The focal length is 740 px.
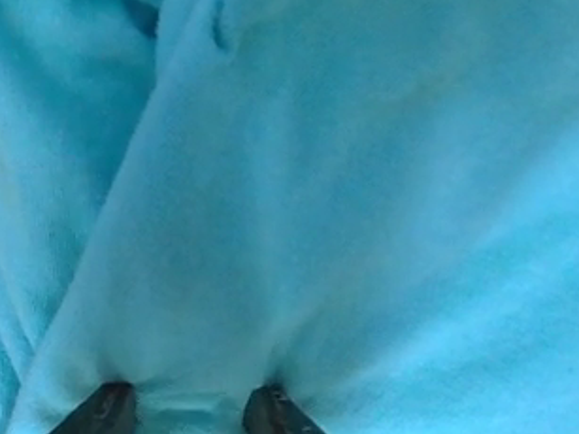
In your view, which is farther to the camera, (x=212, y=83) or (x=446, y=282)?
(x=446, y=282)

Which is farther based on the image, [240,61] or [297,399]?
[297,399]

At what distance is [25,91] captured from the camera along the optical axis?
4.54 inches

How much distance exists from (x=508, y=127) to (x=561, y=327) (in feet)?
0.135

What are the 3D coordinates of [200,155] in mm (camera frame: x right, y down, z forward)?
(-14, -9, 115)

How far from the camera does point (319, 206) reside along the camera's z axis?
0.401 ft

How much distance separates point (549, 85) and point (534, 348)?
0.160ft

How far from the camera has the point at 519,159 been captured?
12.4 centimetres

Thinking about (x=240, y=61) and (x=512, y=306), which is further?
(x=512, y=306)

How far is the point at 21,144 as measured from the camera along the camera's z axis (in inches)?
4.61

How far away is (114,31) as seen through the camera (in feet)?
0.383

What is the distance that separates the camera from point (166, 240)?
0.119 meters

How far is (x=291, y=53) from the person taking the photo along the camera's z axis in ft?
0.370

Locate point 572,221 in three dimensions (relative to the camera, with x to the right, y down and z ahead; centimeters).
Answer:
(4.7, 0.1, 13.1)

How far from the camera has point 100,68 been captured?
11.8cm

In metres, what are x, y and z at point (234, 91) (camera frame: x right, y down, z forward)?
(-0.008, -0.018, 0.112)

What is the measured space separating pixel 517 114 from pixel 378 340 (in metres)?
0.045

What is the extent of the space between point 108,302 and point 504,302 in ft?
0.230

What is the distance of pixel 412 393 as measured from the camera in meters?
0.141
